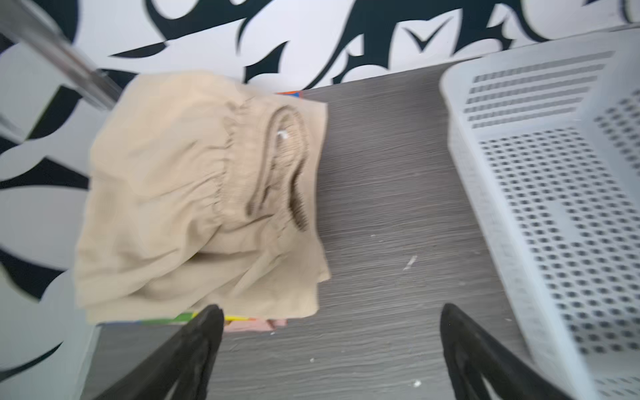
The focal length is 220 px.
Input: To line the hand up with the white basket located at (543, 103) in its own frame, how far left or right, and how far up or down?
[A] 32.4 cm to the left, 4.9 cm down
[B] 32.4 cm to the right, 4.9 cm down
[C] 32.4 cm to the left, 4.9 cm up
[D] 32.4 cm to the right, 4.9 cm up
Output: D
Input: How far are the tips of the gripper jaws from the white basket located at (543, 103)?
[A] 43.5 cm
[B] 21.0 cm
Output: A
